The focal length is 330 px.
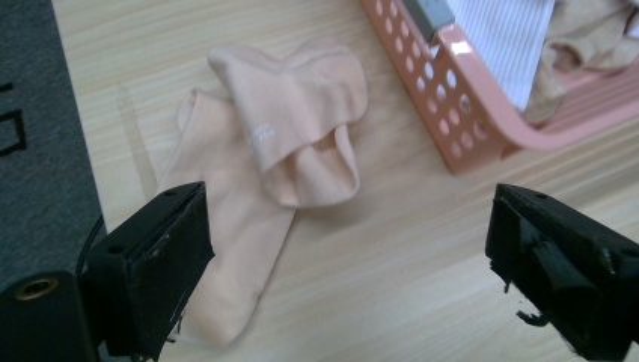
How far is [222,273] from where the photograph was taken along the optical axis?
194mm

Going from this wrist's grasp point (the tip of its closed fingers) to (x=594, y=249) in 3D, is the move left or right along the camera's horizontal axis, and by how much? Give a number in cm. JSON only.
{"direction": "right", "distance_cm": 4.2}

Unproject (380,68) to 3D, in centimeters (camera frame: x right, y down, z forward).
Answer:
(4.3, -7.9, 22.9)

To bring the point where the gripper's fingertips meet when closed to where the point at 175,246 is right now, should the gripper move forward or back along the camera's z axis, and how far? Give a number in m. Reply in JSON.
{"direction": "back", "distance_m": 0.038}

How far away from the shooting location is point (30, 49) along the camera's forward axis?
96.3 centimetres

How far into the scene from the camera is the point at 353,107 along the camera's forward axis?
0.705 feet

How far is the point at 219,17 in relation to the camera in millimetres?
237

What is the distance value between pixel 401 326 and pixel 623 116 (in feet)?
0.481

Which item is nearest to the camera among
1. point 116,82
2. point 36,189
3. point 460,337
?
point 460,337

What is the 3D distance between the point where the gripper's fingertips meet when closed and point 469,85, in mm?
74

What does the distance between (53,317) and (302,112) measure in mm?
161

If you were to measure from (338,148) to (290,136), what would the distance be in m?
0.032

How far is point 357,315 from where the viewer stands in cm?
19.2

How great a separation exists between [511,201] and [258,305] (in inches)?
6.06

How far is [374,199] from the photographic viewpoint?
20.8 centimetres

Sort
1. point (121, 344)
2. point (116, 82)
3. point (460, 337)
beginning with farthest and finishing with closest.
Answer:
point (116, 82)
point (460, 337)
point (121, 344)

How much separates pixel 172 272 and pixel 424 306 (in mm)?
162

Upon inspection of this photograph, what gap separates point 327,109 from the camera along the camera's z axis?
0.671ft

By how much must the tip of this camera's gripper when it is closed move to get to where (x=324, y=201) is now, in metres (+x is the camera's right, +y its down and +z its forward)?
(-0.006, 0.004, 0.082)

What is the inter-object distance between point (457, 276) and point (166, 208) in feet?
0.581

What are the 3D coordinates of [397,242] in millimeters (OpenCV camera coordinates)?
(48, 37, 202)

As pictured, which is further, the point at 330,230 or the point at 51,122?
the point at 51,122

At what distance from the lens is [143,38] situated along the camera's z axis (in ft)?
0.763

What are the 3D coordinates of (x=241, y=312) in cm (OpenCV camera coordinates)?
(-4.5, 7.7, 19.0)

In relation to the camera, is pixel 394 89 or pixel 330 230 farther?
pixel 394 89

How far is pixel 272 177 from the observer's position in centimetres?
19.7

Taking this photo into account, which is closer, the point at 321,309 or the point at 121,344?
the point at 121,344
